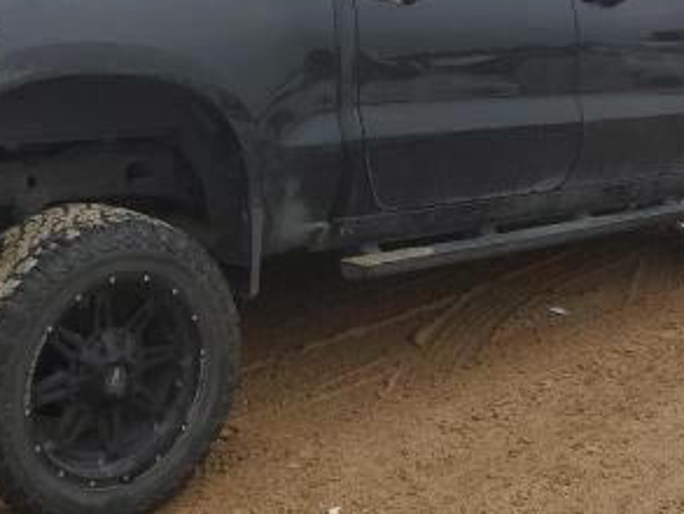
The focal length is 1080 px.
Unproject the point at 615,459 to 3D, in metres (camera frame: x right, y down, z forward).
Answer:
(0.77, 0.57, 3.30)

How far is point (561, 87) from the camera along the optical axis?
3.90 meters

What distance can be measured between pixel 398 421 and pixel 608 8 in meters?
1.72

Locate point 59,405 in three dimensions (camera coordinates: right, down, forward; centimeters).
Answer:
(-72, 38, 275)

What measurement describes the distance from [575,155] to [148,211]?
158 centimetres

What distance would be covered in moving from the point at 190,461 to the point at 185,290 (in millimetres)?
453

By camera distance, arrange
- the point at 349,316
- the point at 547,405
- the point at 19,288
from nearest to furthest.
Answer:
the point at 19,288 < the point at 547,405 < the point at 349,316

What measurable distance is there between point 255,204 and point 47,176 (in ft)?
1.99

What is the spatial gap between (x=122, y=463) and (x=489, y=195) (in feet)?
5.30

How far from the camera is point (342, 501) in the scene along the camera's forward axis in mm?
2999

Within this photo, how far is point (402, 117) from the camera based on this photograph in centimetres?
341

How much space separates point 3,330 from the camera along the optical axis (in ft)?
8.15

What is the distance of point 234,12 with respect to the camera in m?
2.98

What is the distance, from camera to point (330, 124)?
3.23m

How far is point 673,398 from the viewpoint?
3.77 meters

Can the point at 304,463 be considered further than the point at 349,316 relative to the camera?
No

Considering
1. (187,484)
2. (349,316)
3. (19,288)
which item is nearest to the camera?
(19,288)

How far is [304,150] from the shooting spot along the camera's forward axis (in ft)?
10.4

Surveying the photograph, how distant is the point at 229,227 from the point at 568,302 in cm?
200

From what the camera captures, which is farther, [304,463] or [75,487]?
[304,463]

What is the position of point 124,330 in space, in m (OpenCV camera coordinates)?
(-0.56, 0.19, 2.79)

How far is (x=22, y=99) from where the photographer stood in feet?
9.24
